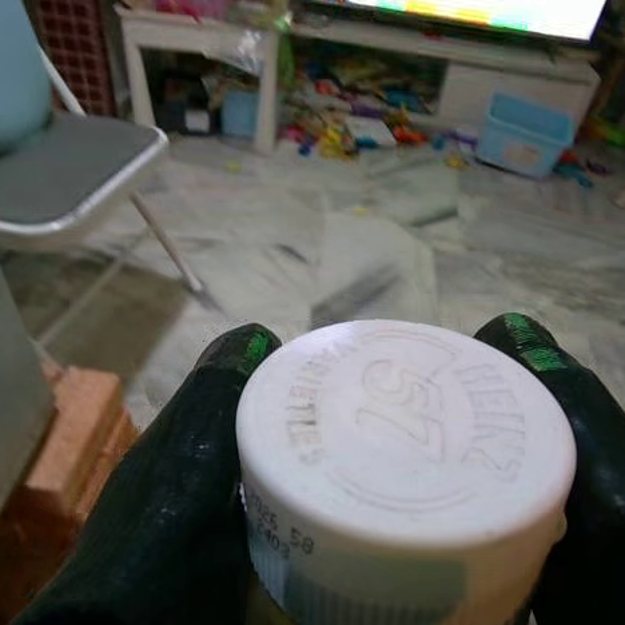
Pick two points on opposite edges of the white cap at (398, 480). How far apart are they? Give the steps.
Physical span: about 3.5 cm
Endpoints: (243, 480), (570, 480)
Apparent span = 570 - 243 = 327 px
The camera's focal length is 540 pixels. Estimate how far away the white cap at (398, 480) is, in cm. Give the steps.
Distance = focal length * physical span / apparent span = 540 * 3.5 / 327 = 5.8 cm
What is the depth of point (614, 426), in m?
0.062
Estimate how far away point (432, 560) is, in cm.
5.3
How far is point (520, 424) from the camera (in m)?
0.061
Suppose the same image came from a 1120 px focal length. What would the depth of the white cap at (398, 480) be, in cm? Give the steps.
Distance = focal length * physical span / apparent span = 1120 * 3.5 / 327 = 12.0 cm
